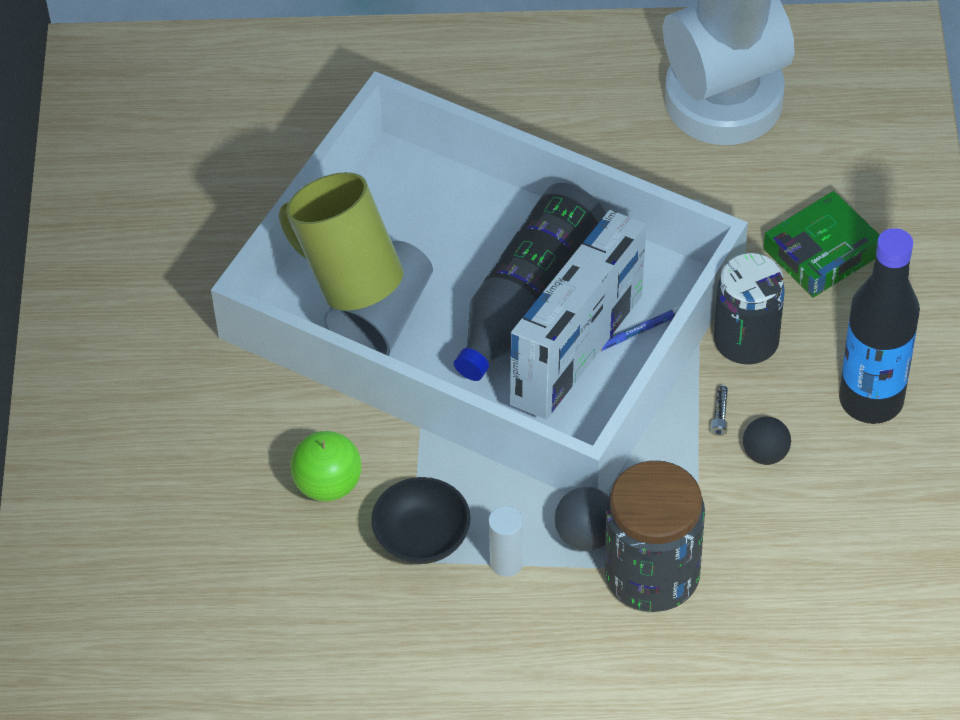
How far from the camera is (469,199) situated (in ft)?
9.110

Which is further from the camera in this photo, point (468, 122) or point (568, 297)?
point (468, 122)

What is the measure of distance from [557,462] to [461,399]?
0.102 meters

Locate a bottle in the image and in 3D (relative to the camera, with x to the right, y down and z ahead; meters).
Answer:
(881, 335), at (0.351, -0.021, 2.507)

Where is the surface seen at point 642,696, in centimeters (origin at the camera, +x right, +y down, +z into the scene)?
(13.9, 28.8, 245.9)

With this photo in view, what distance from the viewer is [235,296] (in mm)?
2624

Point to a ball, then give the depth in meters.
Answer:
(582, 518), 2.503 meters

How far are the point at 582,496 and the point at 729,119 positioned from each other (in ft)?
1.551

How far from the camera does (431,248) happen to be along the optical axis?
274.3cm

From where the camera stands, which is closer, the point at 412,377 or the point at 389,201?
the point at 412,377

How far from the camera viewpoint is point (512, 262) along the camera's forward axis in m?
2.647

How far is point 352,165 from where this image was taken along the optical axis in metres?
2.792

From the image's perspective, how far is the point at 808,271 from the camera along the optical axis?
268.7 cm

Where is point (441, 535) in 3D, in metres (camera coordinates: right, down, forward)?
(-0.034, 0.156, 2.553)

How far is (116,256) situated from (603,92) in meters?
0.511

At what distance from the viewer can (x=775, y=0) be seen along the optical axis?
2.741 meters

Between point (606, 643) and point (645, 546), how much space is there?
0.117m

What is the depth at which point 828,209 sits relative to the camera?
2.729 metres
